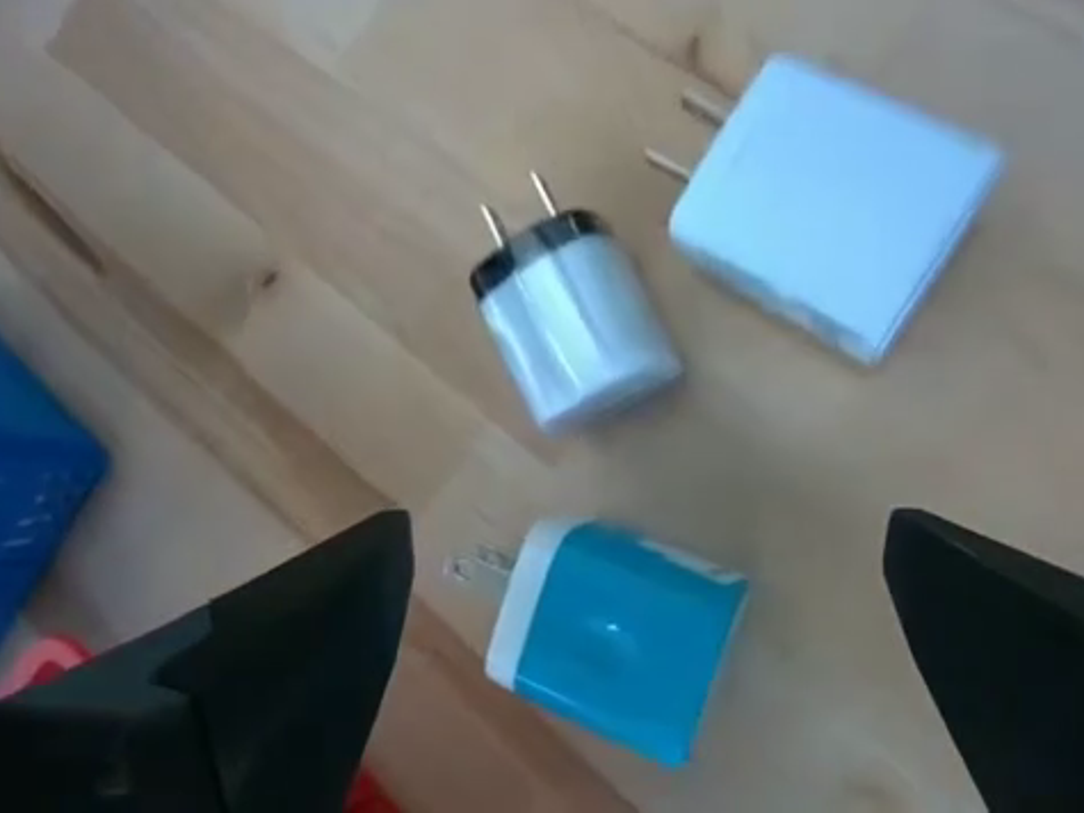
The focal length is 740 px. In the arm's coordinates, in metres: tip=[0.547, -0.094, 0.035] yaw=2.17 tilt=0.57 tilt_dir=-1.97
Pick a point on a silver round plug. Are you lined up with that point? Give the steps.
Silver round plug: pixel (576, 334)
Where the gripper would land: (706, 528)
Offset right in the picture ≈ -0.017 m
Offset up in the picture ≈ 0.035 m
Picture right, in the arm's axes = (cos(yaw), sin(yaw)) = (cos(2.17), sin(2.17)) = (-0.564, 0.826)
Picture up, in the arm's axes = (-sin(yaw), cos(yaw)) = (-0.826, -0.564)
Move = offset right × picture right + offset up × picture up = -0.017 × (-0.564, 0.826) + 0.035 × (-0.826, -0.564) = (-0.019, -0.034) m
New position = tip + move = (0.547, -0.094) + (-0.019, -0.034) = (0.528, -0.128) m
Distance to move = √((-0.019)² + (-0.034)²) = 0.039 m
Lined up (within 0.02 m)? 0.039 ≥ 0.02, so no
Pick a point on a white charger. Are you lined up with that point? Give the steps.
White charger: pixel (836, 202)
Where the gripper would land: (706, 528)
Offset right in the picture ≈ 0.027 m
Offset up in the picture ≈ 0.054 m
Picture right, in the arm's axes = (cos(yaw), sin(yaw)) = (cos(2.17), sin(2.17)) = (-0.564, 0.826)
Picture up, in the arm's axes = (-sin(yaw), cos(yaw)) = (-0.826, -0.564)
Move = offset right × picture right + offset up × picture up = 0.027 × (-0.564, 0.826) + 0.054 × (-0.826, -0.564) = (-0.060, -0.008) m
New position = tip + move = (0.547, -0.094) + (-0.060, -0.008) = (0.487, -0.102) m
Distance to move = √((-0.060)² + (-0.008)²) = 0.061 m
Lined up (within 0.02 m)? 0.061 ≥ 0.02, so no
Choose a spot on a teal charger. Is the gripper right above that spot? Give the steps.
Teal charger: pixel (615, 661)
Where the gripper would land: (706, 528)
Offset right in the picture ≈ -0.009 m
Offset up in the picture ≈ -0.020 m
Picture right, in the arm's axes = (cos(yaw), sin(yaw)) = (cos(2.17), sin(2.17)) = (-0.564, 0.826)
Picture up, in the arm's axes = (-sin(yaw), cos(yaw)) = (-0.826, -0.564)
Move = offset right × picture right + offset up × picture up = -0.009 × (-0.564, 0.826) + (-0.020) × (-0.826, -0.564) = (0.022, 0.004) m
New position = tip + move = (0.547, -0.094) + (0.022, 0.004) = (0.569, -0.090) m
Distance to move = √(0.022² + 0.004²) = 0.022 m
Lined up (within 0.02 m)? 0.022 ≥ 0.02, so no
